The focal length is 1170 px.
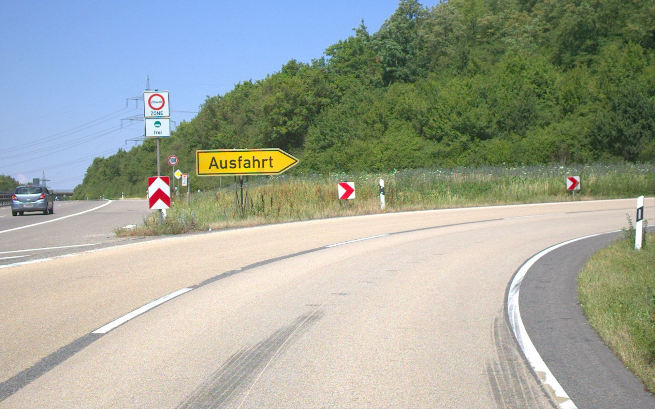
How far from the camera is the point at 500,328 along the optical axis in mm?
11347

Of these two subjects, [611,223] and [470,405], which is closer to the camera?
[470,405]

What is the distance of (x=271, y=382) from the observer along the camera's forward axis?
8363mm

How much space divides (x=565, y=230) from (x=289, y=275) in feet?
40.0

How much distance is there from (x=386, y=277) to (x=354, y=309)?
11.9 feet

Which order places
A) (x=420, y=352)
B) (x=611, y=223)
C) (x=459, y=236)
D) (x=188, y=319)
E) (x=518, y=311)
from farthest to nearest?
(x=611, y=223), (x=459, y=236), (x=518, y=311), (x=188, y=319), (x=420, y=352)

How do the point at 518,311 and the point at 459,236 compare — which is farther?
the point at 459,236

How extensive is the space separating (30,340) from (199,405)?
3.18 metres

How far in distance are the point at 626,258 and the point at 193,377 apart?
12.1 meters

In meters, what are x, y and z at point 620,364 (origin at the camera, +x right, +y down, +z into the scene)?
(2.39, 1.32, 9.46)

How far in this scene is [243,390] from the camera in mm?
7991

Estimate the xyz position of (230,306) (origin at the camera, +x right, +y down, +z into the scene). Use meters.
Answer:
(-1.02, 1.14, 12.58)

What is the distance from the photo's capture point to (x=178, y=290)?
554 inches

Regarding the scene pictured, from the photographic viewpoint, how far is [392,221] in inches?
1156

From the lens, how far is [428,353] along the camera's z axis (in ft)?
32.1

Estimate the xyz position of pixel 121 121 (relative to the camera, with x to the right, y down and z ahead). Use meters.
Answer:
(-4.70, -1.82, 26.96)

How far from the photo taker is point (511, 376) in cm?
880

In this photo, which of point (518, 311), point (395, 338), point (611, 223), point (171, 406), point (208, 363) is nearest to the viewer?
point (171, 406)

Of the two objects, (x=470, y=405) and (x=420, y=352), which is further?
(x=420, y=352)

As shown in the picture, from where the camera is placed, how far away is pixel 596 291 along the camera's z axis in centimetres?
1418

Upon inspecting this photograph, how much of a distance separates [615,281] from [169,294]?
606cm

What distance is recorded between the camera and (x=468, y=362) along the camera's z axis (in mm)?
9337

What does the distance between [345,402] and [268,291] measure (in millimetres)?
6422
